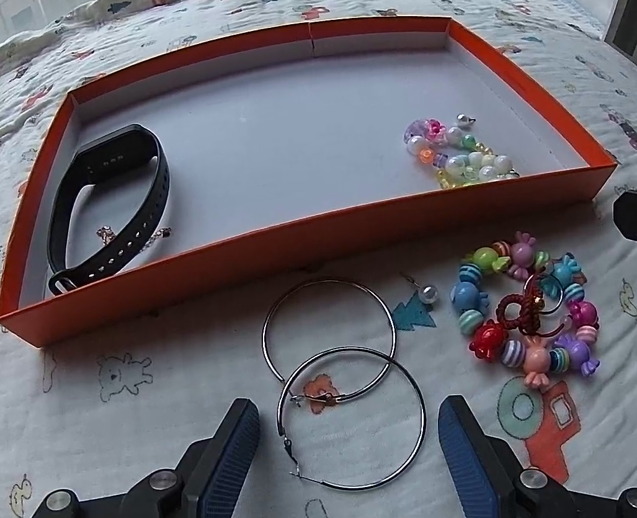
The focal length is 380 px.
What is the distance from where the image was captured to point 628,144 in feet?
0.707

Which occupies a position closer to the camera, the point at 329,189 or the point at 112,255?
the point at 112,255

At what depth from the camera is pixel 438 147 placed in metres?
0.190

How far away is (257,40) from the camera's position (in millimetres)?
247

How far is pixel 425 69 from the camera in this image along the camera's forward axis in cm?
25.3

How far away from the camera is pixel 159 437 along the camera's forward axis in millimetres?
119

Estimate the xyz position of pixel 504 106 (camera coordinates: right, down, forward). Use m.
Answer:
(0.126, -0.110, 0.228)

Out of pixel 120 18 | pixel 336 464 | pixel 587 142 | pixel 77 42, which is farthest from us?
pixel 120 18

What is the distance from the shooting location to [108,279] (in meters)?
0.122

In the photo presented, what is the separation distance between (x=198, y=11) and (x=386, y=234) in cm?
38.0

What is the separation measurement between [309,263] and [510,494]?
0.372ft

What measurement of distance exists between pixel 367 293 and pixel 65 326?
0.129 m

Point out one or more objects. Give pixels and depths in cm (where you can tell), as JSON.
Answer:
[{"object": "quilt", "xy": [38, 431], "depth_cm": 11.9}, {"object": "wristband", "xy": [112, 207], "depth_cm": 18.5}, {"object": "tray", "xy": [286, 236], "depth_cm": 13.5}, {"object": "bead bracelet", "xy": [462, 162]}, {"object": "candy bracelet", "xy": [528, 319]}]

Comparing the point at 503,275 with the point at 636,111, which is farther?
the point at 636,111

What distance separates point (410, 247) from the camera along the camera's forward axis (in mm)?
160

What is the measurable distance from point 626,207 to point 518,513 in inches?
4.67

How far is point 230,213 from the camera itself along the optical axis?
0.176 m

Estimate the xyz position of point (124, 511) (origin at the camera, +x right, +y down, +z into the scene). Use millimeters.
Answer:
(-43, 51, 60)
